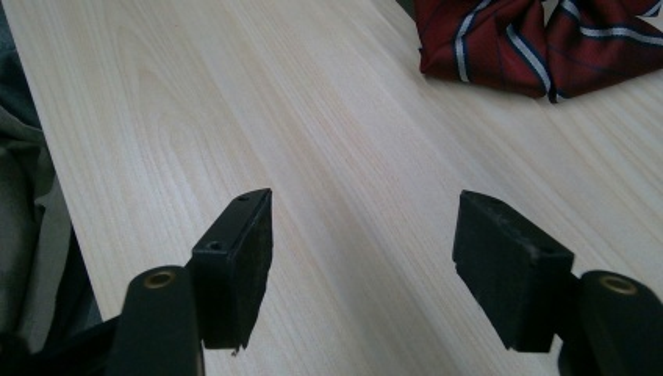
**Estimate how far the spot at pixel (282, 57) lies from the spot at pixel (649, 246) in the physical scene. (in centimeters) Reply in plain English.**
The straight-line distance between the spot at pixel (649, 246) and the spot at pixel (282, 57) is 21.5 cm.

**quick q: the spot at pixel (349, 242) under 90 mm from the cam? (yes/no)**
No.

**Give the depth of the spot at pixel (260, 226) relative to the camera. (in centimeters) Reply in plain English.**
In camera coordinates, the spot at pixel (260, 226) has a depth of 8.9 cm.

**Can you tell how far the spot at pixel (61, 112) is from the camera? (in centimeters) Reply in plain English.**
In this image, the depth of the spot at pixel (61, 112) is roughly 21.1 cm.

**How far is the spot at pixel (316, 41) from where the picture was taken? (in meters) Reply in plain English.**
The z-distance from the camera to the spot at pixel (316, 41) is 0.210 m.

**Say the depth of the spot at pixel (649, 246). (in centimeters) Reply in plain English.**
The spot at pixel (649, 246) sits 15.9 cm from the camera.

